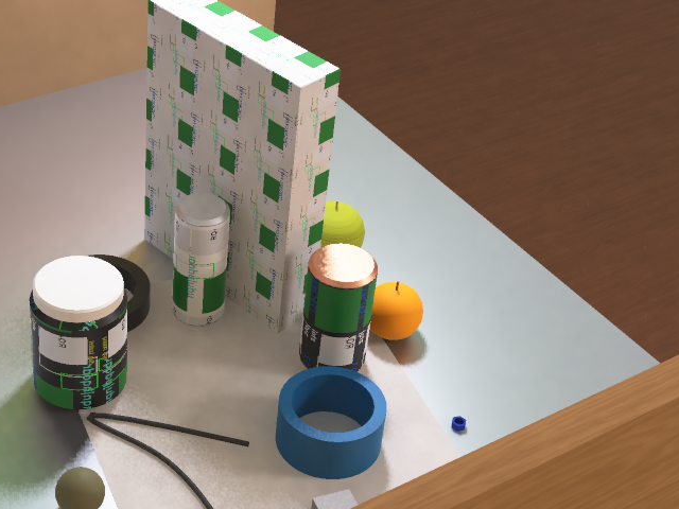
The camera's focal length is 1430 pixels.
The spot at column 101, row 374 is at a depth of 1.3 m.
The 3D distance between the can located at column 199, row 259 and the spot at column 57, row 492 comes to 0.3 m.
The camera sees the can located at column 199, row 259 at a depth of 1.4 m.
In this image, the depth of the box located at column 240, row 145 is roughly 1.4 m.
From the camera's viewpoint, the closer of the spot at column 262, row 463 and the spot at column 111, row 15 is the spot at column 262, row 463.
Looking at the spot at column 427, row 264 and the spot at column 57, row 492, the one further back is the spot at column 427, row 264.
